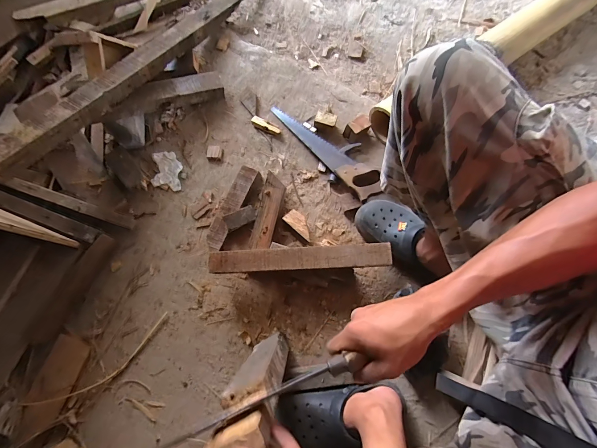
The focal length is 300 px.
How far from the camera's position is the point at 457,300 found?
30.2 centimetres

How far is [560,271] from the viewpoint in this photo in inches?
11.76

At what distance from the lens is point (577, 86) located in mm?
890

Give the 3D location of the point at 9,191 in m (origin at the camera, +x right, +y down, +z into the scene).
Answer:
(-0.766, -0.087, 0.796)

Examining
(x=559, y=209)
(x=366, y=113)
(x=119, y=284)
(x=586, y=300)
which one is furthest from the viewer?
(x=366, y=113)

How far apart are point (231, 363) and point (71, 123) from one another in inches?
27.07

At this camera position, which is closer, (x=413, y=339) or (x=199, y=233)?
(x=413, y=339)

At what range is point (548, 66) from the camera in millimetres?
916

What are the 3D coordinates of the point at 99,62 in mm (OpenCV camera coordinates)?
(-547, -443, 827)

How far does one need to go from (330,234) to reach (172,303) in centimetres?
43.9

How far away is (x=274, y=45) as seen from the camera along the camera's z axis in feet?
3.22

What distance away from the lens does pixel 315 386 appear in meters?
0.62

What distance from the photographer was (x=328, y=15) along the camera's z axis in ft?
3.36

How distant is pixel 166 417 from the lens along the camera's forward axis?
27.08 inches

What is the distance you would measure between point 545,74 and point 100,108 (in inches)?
49.52

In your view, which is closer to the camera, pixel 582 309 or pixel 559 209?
pixel 559 209

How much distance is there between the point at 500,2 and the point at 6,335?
68.80 inches

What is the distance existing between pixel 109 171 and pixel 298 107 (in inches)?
22.65

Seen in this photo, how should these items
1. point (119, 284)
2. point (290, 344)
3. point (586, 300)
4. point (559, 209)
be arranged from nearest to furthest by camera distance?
point (559, 209)
point (586, 300)
point (290, 344)
point (119, 284)

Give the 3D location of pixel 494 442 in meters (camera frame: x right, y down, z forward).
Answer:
(0.240, 0.267, 0.368)

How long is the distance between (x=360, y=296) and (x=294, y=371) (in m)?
0.23

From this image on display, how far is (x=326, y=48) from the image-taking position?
99.2 centimetres

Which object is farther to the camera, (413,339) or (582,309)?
(582,309)
